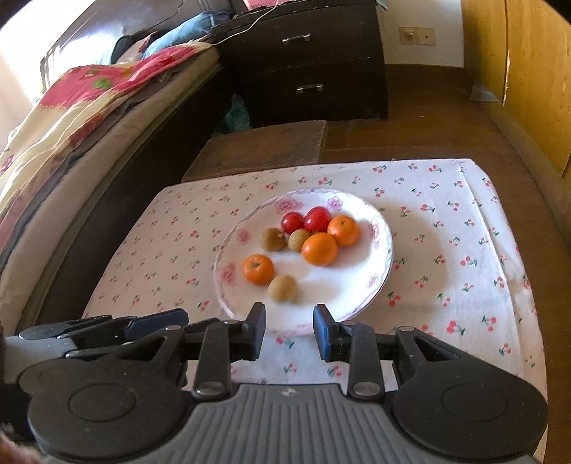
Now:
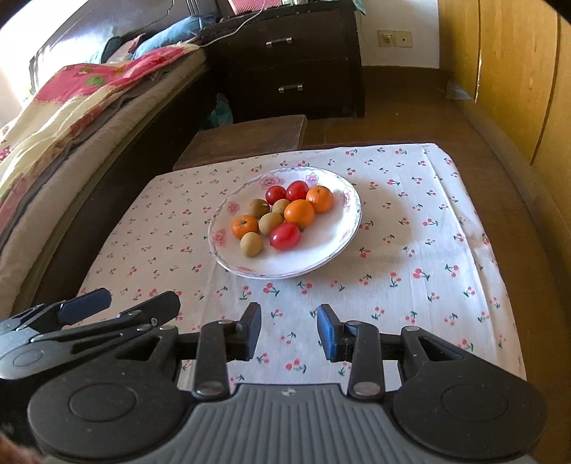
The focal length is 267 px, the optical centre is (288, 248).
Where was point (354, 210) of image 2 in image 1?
[384, 248]
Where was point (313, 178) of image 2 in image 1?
[336, 203]
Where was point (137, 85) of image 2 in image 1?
[143, 88]
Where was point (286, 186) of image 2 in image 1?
[304, 213]
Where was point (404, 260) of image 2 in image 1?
[437, 310]
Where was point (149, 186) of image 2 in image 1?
[157, 199]
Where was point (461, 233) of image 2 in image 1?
[502, 276]
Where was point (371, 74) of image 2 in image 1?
[394, 72]
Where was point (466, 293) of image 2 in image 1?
[501, 351]
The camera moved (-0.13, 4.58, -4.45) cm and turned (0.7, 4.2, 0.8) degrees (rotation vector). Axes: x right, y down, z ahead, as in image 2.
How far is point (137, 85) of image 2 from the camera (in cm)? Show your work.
In image 1: (143, 88)
Lens distortion: too large to triangulate
Estimated depth ≈ 52.8 cm
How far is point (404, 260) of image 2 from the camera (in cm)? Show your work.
In image 1: (437, 310)
Lens distortion: too large to triangulate
Estimated depth ≈ 26.9 cm
